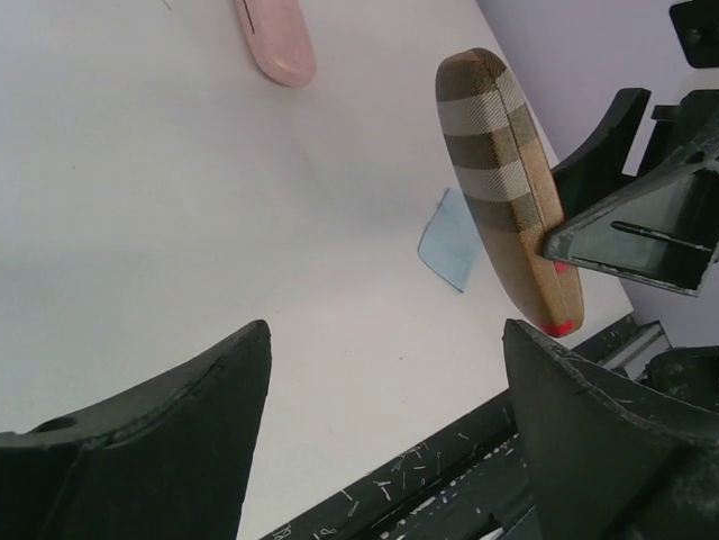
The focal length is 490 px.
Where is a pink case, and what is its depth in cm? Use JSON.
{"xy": [289, 55], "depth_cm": 44.8}
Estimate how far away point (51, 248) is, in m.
0.28
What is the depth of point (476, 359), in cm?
47.9
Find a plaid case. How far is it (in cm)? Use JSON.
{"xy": [497, 154], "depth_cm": 21.1}
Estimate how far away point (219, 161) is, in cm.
38.0
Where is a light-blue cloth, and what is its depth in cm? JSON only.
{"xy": [451, 244], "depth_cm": 52.5}
